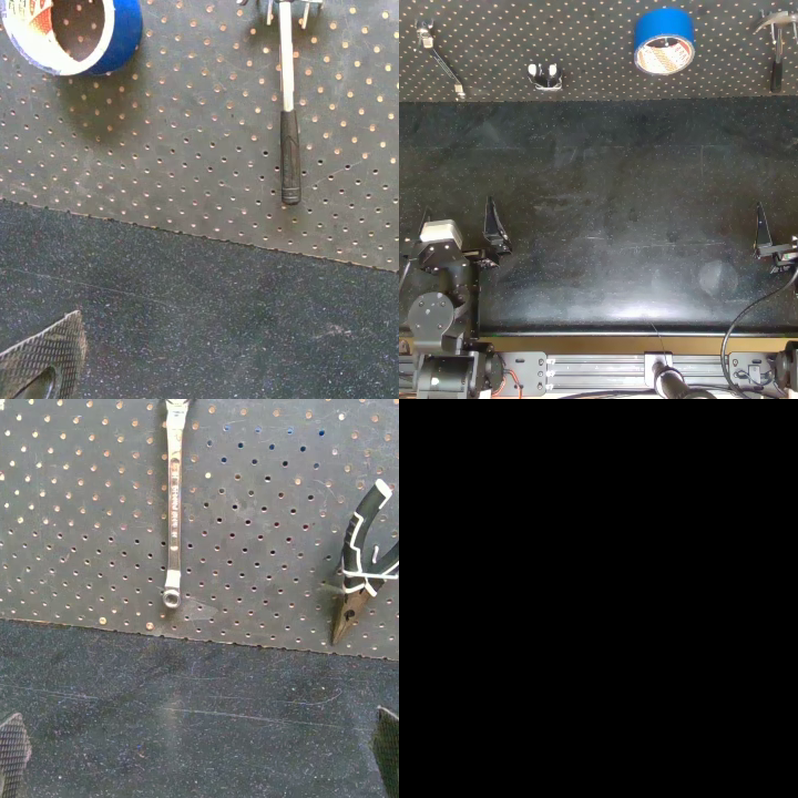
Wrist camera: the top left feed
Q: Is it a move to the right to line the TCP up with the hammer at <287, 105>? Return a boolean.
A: True
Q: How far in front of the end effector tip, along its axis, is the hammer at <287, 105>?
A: 23.0 cm
